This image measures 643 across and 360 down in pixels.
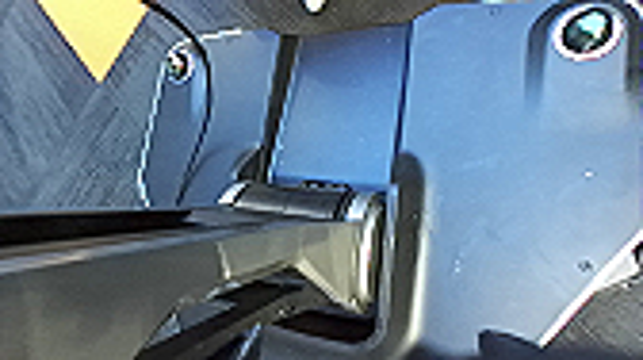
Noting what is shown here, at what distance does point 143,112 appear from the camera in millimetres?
986

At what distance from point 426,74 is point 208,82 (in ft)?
1.104

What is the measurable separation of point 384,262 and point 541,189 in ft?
0.586

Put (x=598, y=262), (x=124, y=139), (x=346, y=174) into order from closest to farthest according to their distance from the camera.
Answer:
1. (x=598, y=262)
2. (x=346, y=174)
3. (x=124, y=139)

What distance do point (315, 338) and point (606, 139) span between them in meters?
0.362

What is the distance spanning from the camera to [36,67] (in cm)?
125.3

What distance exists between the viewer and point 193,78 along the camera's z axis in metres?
0.552

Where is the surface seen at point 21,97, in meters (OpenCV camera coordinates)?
(-1.135, -0.333, 1.290)

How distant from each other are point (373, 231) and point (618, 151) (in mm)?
248

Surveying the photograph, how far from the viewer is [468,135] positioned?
1.232 feet

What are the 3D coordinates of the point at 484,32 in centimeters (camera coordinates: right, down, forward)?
(19.8, -17.4, 38.3)

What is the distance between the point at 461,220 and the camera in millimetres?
367

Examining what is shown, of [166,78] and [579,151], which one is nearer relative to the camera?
[579,151]

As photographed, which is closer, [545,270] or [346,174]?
[545,270]

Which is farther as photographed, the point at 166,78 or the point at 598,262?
the point at 166,78

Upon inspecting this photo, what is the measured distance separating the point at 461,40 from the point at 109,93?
1069 mm

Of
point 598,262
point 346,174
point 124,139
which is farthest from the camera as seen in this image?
point 124,139

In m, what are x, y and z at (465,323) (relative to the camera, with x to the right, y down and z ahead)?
(0.162, 0.149, 0.352)

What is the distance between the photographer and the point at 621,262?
308 millimetres

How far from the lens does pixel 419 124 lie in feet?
1.307

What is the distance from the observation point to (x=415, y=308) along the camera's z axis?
0.371 metres

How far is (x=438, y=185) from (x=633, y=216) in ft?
0.572

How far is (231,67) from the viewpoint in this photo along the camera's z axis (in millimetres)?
528
